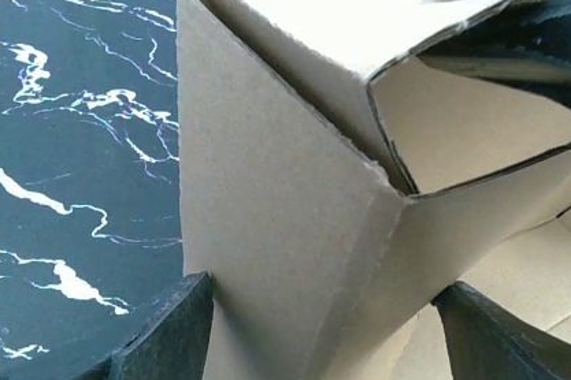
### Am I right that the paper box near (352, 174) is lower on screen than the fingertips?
no

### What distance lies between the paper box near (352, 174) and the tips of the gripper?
73 millimeters

